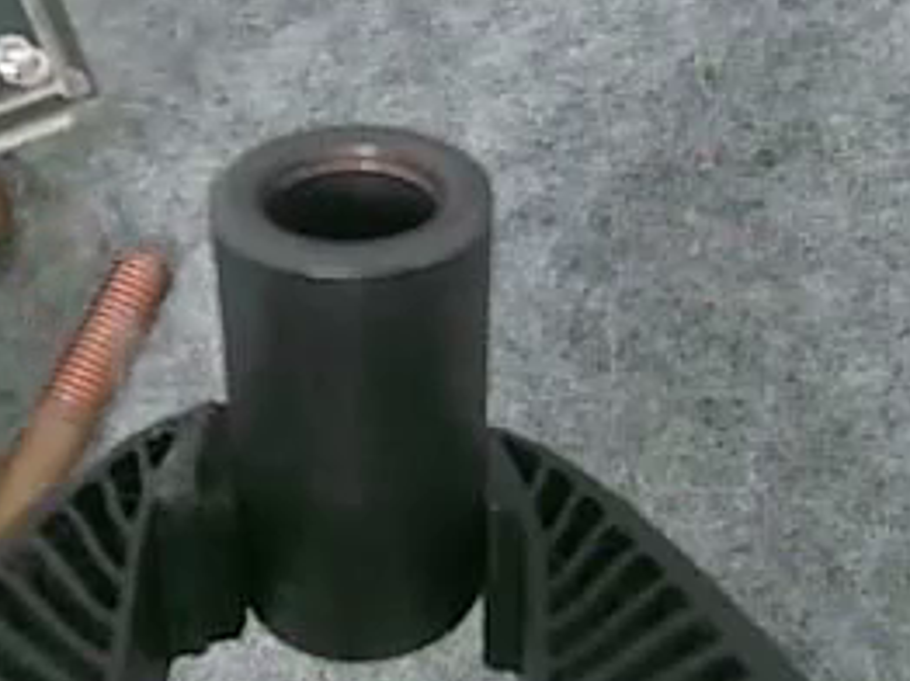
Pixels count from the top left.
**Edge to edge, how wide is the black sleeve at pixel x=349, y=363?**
approx. 0.020 metres

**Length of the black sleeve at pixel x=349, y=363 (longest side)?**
approx. 0.043 metres

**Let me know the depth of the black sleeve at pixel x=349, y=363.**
approx. 0.110 metres

